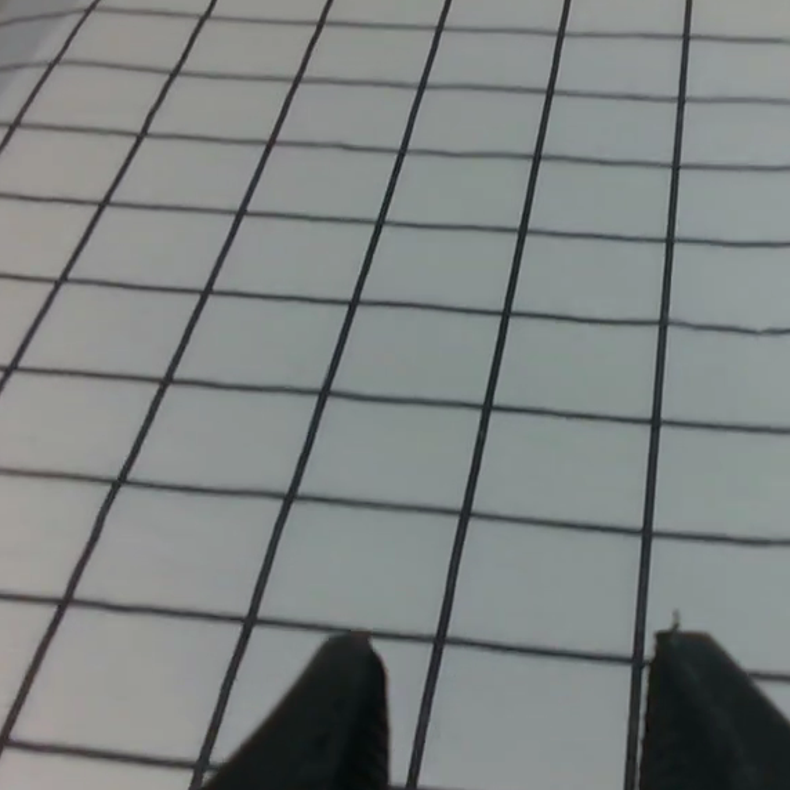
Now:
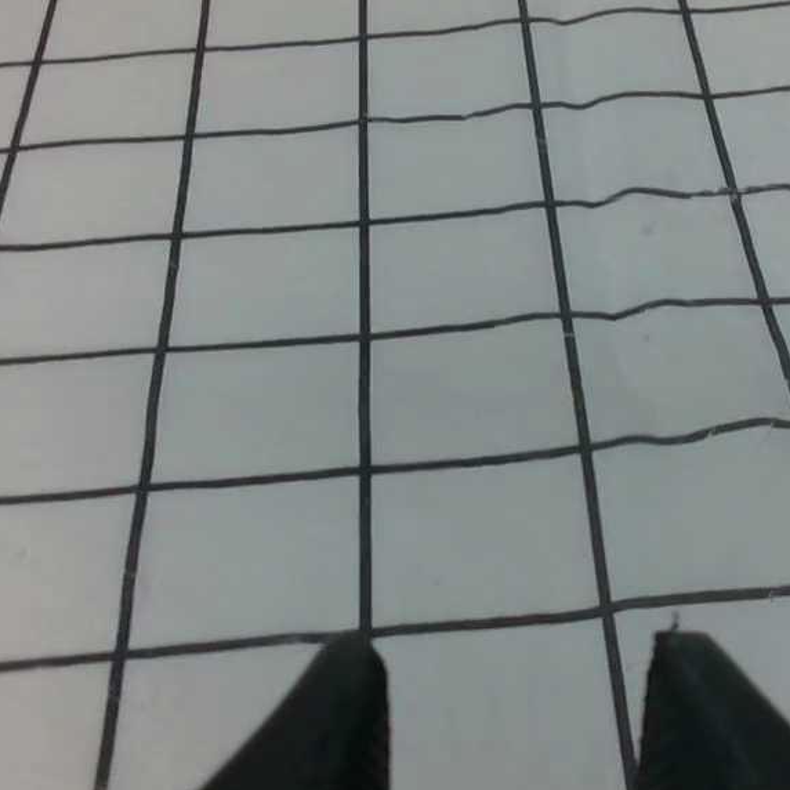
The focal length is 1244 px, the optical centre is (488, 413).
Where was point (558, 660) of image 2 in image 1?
out of view
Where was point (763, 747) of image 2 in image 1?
on the gripper
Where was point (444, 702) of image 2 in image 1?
out of view
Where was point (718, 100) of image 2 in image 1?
out of view
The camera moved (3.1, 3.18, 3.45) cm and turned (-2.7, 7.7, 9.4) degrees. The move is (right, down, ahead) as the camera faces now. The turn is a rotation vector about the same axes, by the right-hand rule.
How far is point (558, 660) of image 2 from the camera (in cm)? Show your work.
Same point in image 1: out of view, so can't triangulate
Depth: about 24.1 cm
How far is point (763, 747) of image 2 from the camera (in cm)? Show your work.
Same point in image 1: it moves with the camera, so can't triangulate
Depth: about 9.2 cm
